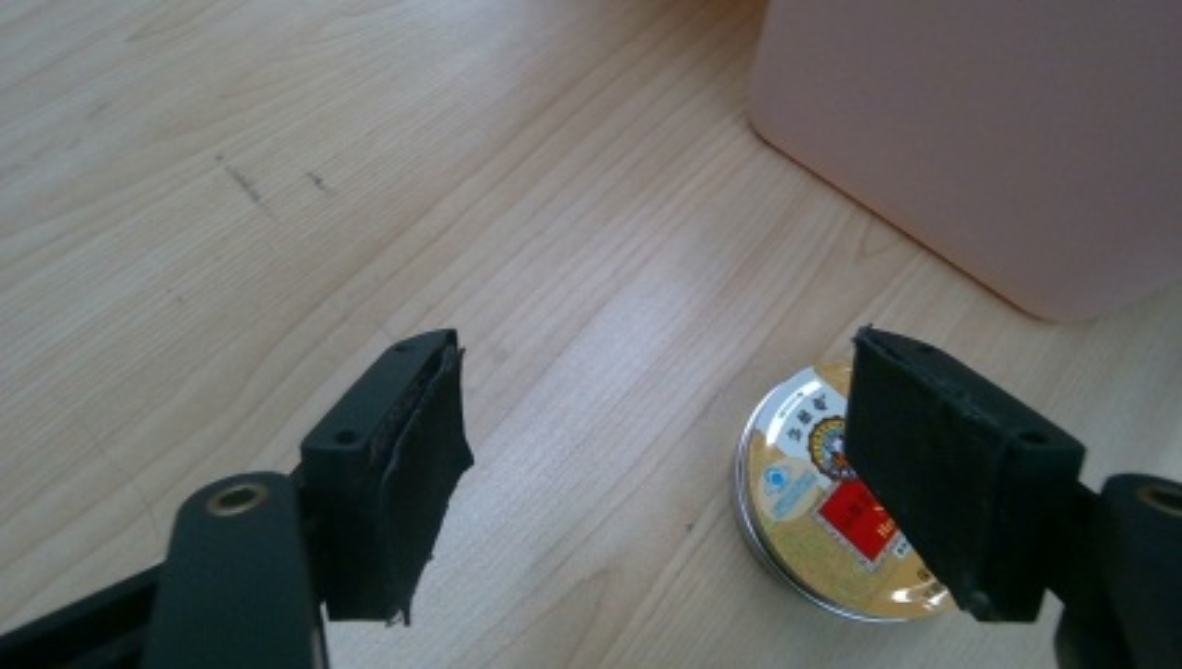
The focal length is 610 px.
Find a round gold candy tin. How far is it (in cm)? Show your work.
Pixel: (826, 539)
Edge pixels: (772, 393), (871, 620)
Size in the image = sqrt((871 - 772)^2 + (620 - 393)^2) = 248 px
Real size: about 6.1 cm
Distance = focal length * real size / size in the image = 610 * 6.1 / 248 = 15.0 cm
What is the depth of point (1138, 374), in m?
0.20
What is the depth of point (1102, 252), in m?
0.17
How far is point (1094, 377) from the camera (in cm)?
19.9
